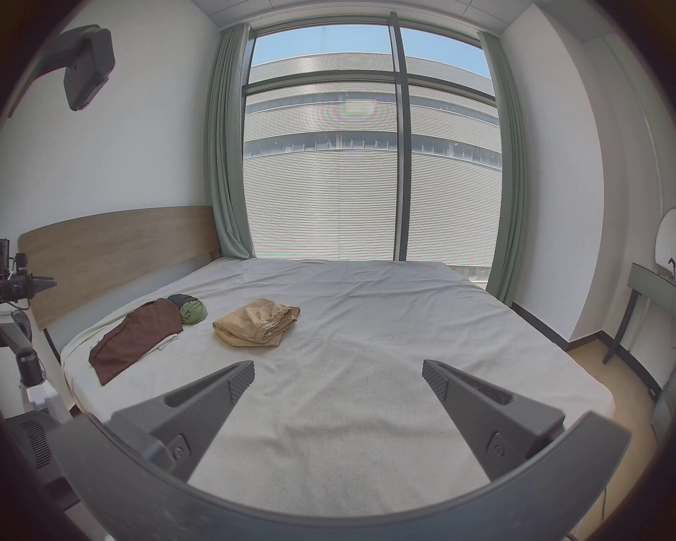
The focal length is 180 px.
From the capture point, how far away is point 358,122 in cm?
126.5

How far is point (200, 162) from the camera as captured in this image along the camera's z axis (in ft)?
3.925

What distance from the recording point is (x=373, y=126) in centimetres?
127.3

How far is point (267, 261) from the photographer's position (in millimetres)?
1417

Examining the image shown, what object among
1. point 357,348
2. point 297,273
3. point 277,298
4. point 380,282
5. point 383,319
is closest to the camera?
point 357,348

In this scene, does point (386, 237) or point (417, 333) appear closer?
point (417, 333)

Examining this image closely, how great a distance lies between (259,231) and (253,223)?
0.088m

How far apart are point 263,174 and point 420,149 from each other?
51.53 inches

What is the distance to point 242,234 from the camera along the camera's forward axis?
4.761ft

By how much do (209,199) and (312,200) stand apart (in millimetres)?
904

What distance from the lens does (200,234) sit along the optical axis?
1.248 m

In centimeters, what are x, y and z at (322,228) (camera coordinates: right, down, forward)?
(-12.4, -35.7, 151.1)

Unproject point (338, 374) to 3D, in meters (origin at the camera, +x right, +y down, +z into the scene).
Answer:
(0.004, 0.246, 0.403)

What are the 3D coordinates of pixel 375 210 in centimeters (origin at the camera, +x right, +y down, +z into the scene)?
(32.1, -51.1, 147.9)

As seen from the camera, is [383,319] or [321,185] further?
[321,185]

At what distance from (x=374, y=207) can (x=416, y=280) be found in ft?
2.473

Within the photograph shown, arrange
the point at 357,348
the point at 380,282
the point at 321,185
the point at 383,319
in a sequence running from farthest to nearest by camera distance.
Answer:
1. the point at 321,185
2. the point at 380,282
3. the point at 383,319
4. the point at 357,348

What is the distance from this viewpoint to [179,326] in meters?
0.527

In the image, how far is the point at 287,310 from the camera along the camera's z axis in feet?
1.909

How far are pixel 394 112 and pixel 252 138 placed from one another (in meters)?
1.249

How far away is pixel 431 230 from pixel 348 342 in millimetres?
1274

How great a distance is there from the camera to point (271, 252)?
5.129ft
